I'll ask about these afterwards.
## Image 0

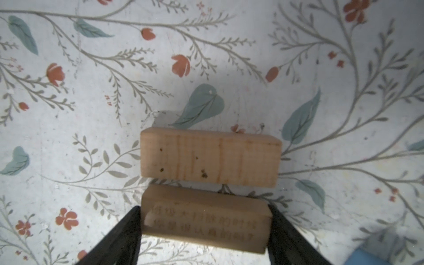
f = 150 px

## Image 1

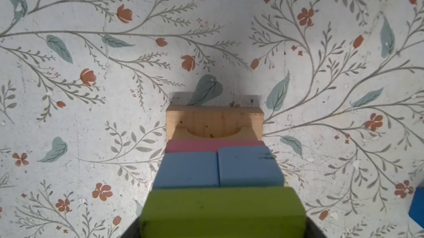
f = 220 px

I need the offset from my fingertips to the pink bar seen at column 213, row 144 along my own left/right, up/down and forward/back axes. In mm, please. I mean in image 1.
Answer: Left by 5 mm, up by 5 mm, forward by 48 mm.
